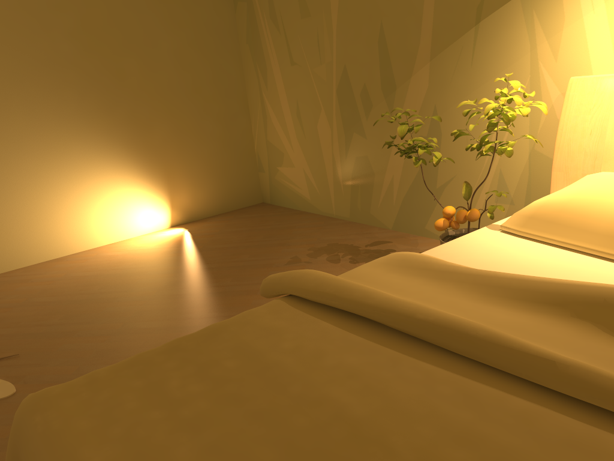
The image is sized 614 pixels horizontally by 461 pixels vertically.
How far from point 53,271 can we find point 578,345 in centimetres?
330

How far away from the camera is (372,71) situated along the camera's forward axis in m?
3.27

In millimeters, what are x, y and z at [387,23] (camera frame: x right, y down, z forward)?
(467, -1196, 3079)

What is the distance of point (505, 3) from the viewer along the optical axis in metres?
2.48

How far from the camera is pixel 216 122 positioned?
4.39 meters

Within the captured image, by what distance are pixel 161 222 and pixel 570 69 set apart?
121 inches

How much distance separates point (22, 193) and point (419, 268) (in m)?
3.08

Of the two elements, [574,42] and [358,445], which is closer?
[358,445]

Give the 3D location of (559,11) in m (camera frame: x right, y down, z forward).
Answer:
(1.09, -0.94, 2.29)

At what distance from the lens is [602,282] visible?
1480 mm

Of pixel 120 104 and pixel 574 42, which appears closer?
pixel 574 42

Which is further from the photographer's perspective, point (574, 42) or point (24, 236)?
point (24, 236)

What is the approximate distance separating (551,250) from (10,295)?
2954mm

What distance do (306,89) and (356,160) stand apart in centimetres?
69

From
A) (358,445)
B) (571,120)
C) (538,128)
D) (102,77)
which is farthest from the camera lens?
(102,77)

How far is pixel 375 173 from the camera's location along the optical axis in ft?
11.5

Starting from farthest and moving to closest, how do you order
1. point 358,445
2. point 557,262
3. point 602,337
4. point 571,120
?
point 571,120, point 557,262, point 602,337, point 358,445

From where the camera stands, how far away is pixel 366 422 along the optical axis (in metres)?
0.95

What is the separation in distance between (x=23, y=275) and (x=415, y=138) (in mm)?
2688

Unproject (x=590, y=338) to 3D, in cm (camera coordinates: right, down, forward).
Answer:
(61, 23, 114)

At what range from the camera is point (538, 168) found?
8.39ft

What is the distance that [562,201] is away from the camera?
182 centimetres

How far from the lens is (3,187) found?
11.7 feet
